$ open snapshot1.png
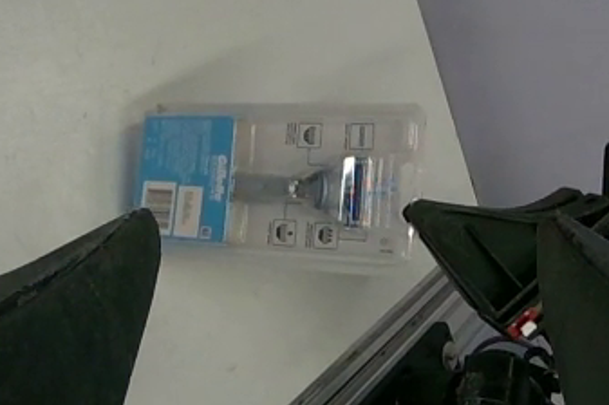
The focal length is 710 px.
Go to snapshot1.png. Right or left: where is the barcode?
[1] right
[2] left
[2] left
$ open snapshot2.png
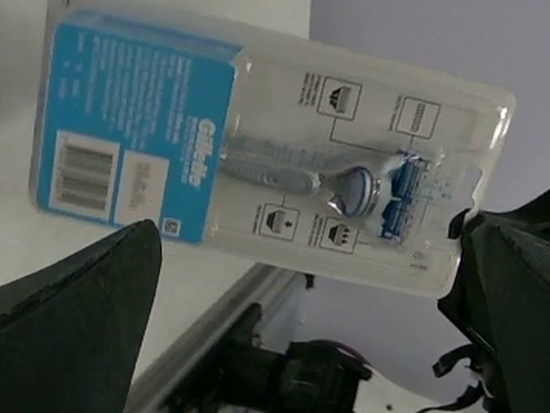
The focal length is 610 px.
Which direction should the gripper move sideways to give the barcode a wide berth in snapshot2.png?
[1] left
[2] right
[2] right
